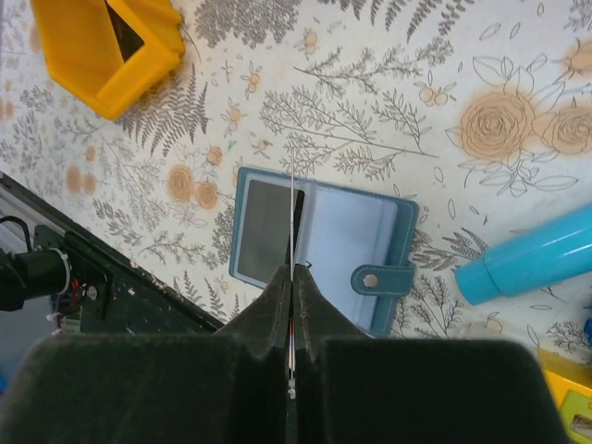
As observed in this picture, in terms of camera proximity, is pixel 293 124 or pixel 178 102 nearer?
pixel 293 124

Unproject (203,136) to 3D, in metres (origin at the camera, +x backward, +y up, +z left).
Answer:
(-0.355, 0.088, 0.091)

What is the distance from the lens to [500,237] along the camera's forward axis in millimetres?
226

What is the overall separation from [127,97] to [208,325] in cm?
24.5

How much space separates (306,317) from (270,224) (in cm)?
22.0

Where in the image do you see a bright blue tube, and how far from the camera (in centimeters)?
[527, 264], 19.5 centimeters

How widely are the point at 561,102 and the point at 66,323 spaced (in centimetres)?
63.6

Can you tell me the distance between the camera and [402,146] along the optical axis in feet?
0.835

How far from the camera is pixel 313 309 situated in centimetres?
9.6

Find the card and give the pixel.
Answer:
(293,208)

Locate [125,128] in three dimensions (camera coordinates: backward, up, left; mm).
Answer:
(-421, 114, 200)

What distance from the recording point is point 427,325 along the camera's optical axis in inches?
10.03

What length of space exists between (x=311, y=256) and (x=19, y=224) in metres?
0.546

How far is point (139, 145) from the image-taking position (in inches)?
16.14

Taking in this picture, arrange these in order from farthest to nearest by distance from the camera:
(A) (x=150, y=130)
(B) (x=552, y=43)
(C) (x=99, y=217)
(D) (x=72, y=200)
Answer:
(D) (x=72, y=200) → (C) (x=99, y=217) → (A) (x=150, y=130) → (B) (x=552, y=43)

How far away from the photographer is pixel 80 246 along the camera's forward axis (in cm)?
49.7

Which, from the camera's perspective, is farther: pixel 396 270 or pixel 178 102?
pixel 178 102

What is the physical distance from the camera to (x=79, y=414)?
0.097 feet

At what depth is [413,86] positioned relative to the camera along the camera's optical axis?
248 mm
